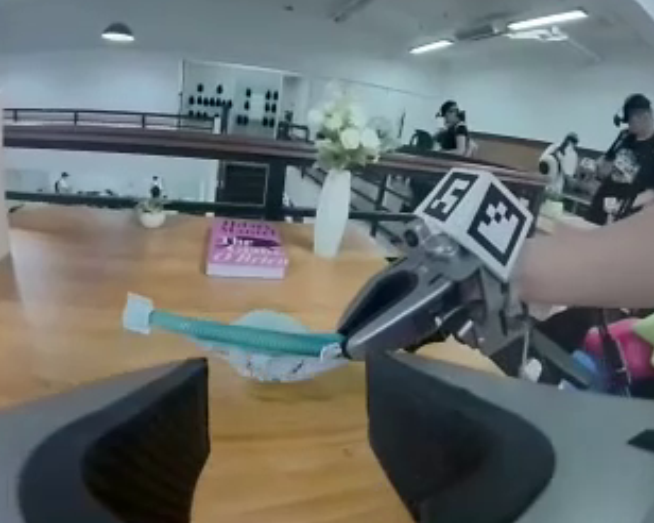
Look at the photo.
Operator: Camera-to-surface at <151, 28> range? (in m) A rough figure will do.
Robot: 3.89 m.
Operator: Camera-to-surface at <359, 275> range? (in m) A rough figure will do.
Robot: 0.73 m.
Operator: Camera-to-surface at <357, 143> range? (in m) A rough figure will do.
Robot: 0.59 m.
